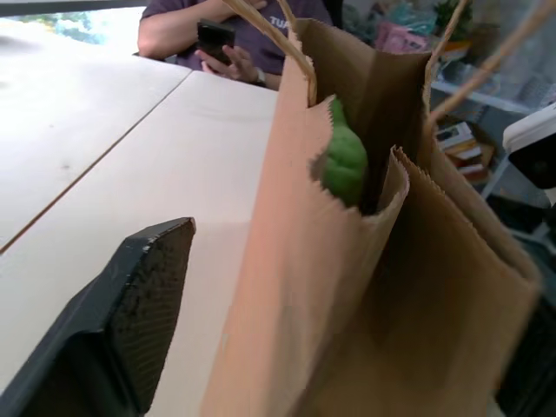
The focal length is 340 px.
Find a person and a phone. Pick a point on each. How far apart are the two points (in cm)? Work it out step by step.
Person: pixel (175, 25), depth ≈ 87.7 cm
Phone: pixel (214, 36), depth ≈ 74.5 cm
Difference in the image plane ≈ 15.8 cm
Depth difference = 87.7 - 74.5 = 13.2 cm
Total distance = sqrt(difference in the image plane^2 + depth difference^2) = sqrt(15.8^2 + 13.2^2) = 20.6 cm
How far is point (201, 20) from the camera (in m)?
0.72
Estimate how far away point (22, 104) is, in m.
0.35
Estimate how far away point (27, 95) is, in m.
0.37
